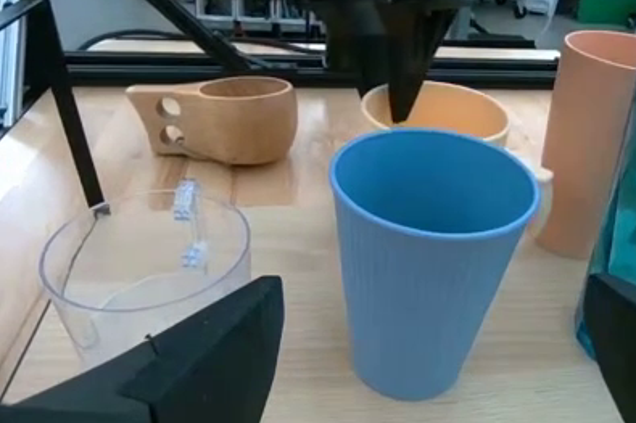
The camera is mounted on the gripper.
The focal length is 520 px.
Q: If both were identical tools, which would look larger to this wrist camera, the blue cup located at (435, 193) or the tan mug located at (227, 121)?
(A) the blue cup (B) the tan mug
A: A
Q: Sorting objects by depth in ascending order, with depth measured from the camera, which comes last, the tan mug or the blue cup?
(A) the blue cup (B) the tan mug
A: B
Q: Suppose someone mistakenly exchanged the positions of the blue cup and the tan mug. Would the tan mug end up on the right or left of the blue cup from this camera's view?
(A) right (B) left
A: A
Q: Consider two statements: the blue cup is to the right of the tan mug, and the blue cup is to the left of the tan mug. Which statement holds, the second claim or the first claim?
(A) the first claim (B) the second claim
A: A
